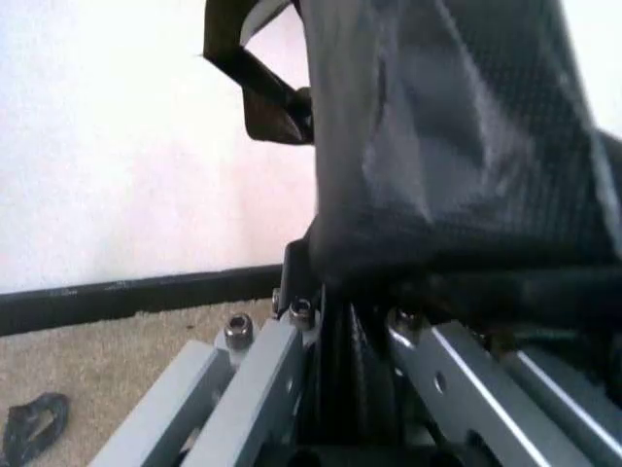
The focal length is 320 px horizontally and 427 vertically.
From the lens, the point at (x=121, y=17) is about 12 inches away.
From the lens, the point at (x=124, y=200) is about 16 inches away.
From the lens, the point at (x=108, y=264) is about 17 inches away.
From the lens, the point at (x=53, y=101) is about 13 inches away.
